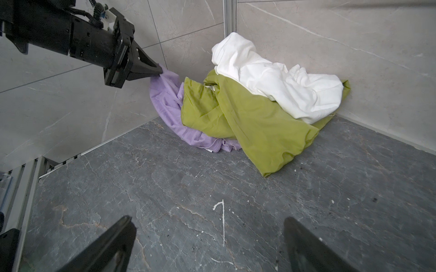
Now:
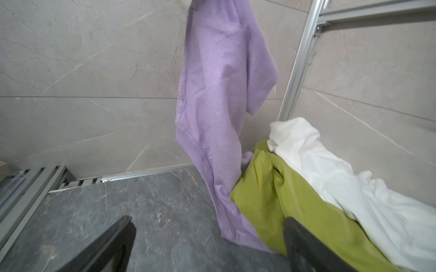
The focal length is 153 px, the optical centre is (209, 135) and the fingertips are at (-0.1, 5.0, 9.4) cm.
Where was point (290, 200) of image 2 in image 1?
[225, 101]
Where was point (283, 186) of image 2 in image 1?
[219, 93]
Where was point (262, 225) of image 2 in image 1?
[204, 126]
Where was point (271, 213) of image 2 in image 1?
[212, 116]
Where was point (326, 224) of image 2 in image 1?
[253, 110]
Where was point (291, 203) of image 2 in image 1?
[226, 103]
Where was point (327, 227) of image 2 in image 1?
[254, 112]
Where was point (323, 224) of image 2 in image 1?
[251, 111]
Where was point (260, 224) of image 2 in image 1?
[202, 126]
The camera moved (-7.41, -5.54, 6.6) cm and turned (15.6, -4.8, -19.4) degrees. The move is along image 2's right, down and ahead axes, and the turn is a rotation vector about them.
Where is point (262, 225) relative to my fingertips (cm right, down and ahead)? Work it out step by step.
In image 1: (204, 126)
Lens distortion: small, but non-square pixels can throw off triangulation
Depth by eye ≈ 24.7 cm
Right of the camera ≈ 8.7 cm
Down from the camera ≈ 13.7 cm
From the fingertips = (right, down, depth) - fingertips = (8.7, 13.7, 24.7) - (-0.1, 5.0, 9.4) = (8.8, 8.7, 15.3) cm
Is that point where the fingertips would close? no
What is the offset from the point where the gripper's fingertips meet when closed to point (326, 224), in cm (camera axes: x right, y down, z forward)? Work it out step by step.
In image 1: (253, 110)
Lens distortion: small
Without the rotation = (253, 110) rotated by (-15.6, 4.8, 19.4) degrees = (266, 170)
Parallax in x = 266 - 326 = -60 px
Pixels from centre = 266 - 209 = 57 px
Depth = (focal length * move right - pixels from centre * move ahead) / parallax = (153 * (-7.41) - 57 * 6.6) / (-60) = (-1133.73 - 376.2) / (-60) = -1509.93 / (-60) = 25.2 cm
Right of the camera ≈ 19.5 cm
Down from the camera ≈ 13.8 cm
From the fingertips = (right, down, depth) - fingertips = (19.5, 13.8, 25.2) - (-0.1, 5.0, 9.4) = (19.6, 8.8, 15.8) cm
Is that point where the fingertips would close? no
